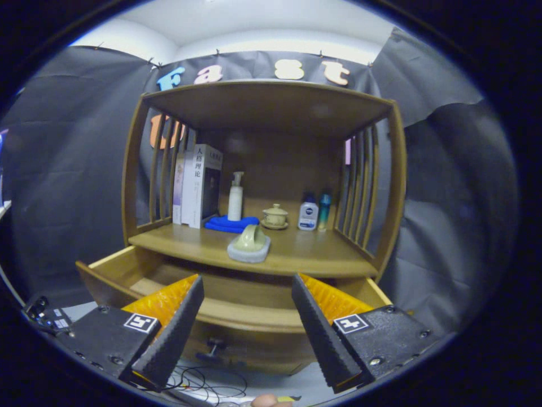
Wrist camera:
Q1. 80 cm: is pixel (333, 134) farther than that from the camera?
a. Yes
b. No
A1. b. No

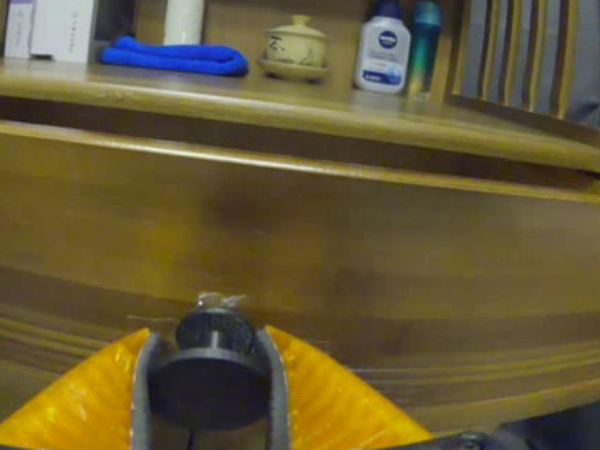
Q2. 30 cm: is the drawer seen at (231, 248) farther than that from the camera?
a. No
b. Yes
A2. a. No

